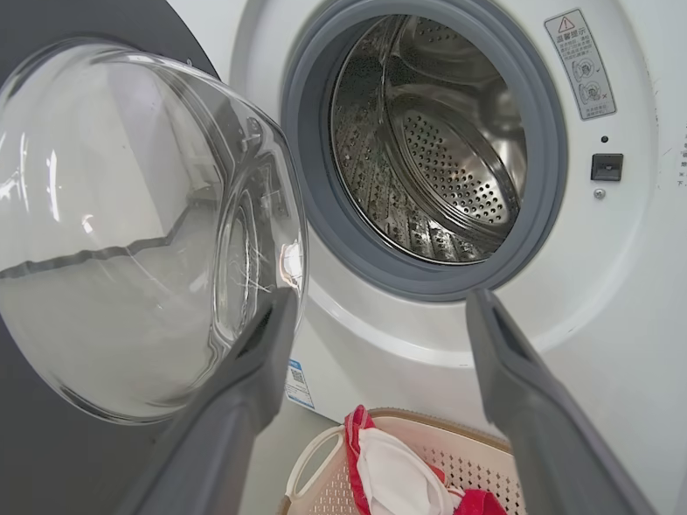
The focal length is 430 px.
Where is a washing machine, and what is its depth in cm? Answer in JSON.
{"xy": [510, 71], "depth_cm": 34.0}
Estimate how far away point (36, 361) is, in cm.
22.4
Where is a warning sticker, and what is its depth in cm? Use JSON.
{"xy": [567, 29], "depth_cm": 30.8}
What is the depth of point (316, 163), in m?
0.548
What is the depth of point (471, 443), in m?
0.497
